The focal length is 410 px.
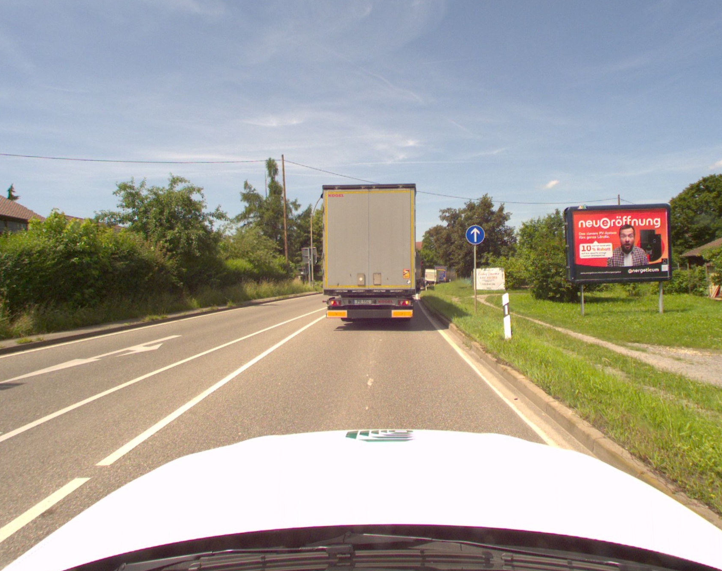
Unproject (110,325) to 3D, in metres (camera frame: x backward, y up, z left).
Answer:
(-12.73, -1.16, 7.50)

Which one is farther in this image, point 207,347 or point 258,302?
point 258,302

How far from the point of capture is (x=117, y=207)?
18.8m

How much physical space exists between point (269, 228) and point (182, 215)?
21418 mm

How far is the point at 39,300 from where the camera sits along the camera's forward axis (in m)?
12.0

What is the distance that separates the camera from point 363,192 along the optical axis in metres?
11.3

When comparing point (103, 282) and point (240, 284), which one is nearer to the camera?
point (103, 282)

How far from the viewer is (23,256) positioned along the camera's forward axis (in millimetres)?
11171

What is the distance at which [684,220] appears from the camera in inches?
1917

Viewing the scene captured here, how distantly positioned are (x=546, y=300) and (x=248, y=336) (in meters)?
16.5

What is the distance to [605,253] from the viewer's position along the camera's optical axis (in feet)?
49.2

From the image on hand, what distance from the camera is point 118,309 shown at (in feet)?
47.0

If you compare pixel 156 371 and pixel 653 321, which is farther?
pixel 653 321

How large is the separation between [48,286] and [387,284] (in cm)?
958

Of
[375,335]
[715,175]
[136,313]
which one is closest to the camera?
[375,335]

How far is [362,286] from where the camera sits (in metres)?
11.4

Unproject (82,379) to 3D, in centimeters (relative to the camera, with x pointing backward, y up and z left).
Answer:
(-637, -139, 415)

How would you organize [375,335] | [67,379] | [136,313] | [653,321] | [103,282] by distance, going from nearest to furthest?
[67,379]
[375,335]
[653,321]
[103,282]
[136,313]

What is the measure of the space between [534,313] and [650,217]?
5.45m

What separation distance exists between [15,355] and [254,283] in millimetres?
20198

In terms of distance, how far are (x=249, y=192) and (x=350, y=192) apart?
113 ft

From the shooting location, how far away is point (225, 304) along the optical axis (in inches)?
856

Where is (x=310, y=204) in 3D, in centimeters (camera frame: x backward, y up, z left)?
(-4616, 894, 562)
